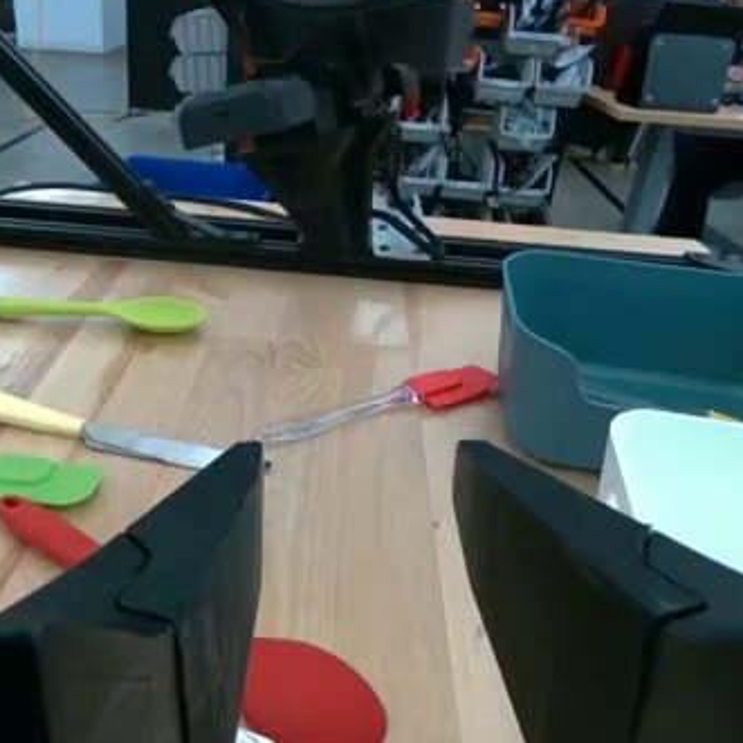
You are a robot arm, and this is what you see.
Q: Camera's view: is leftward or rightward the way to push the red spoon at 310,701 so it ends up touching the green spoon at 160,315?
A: leftward
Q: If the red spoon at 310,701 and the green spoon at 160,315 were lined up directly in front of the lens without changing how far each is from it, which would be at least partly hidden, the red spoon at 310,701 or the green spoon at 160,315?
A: the green spoon
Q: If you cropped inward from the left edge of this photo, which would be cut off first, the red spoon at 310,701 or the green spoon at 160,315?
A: the green spoon
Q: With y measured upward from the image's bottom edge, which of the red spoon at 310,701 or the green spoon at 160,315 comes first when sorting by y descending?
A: the green spoon
